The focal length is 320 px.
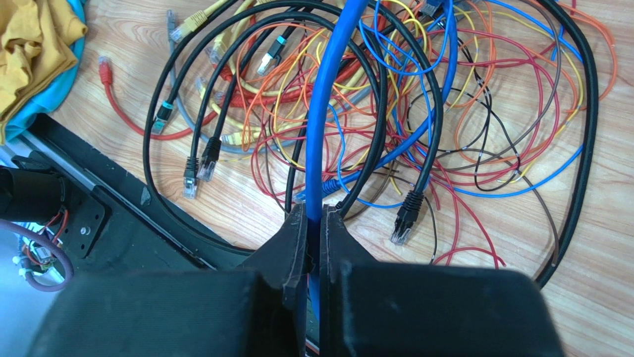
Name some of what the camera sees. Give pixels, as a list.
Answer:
- thick blue cable (317, 111)

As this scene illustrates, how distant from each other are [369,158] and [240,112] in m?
0.161

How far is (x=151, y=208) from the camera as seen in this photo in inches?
15.02

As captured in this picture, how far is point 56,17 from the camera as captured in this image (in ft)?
1.490

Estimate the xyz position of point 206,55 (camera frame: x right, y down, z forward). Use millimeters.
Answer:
(-116, -133, 346)

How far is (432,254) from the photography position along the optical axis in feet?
0.799

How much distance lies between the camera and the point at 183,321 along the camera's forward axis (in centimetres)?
3.1

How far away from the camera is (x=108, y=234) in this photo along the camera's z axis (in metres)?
0.380

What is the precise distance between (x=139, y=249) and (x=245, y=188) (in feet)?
0.503

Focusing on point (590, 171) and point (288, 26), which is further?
point (288, 26)

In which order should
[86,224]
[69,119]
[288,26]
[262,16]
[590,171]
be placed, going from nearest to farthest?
[590,171]
[288,26]
[262,16]
[86,224]
[69,119]

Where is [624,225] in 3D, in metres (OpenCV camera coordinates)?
(0.199, 0.031, 0.203)

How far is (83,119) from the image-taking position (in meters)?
0.443

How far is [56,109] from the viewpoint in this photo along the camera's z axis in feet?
1.551

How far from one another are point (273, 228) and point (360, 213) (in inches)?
3.33

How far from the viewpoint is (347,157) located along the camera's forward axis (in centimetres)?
27.8

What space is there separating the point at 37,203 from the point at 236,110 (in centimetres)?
26.7

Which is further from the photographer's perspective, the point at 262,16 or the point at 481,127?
the point at 262,16
